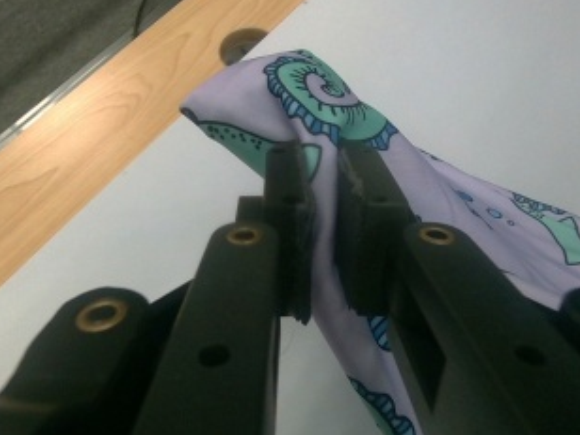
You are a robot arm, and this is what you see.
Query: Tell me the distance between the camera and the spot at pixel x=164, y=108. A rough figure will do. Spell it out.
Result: Thirty-two centimetres
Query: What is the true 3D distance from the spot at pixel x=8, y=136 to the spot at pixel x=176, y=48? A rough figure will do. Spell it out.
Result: Ninety-eight centimetres
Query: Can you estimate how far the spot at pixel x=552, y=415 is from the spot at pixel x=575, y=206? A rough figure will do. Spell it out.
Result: Twenty-six centimetres
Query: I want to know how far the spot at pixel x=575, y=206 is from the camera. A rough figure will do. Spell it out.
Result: Twenty-six centimetres
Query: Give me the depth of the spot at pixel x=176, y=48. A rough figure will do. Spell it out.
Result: Thirty-four centimetres
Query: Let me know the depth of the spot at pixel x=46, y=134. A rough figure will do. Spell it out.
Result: Thirty-one centimetres
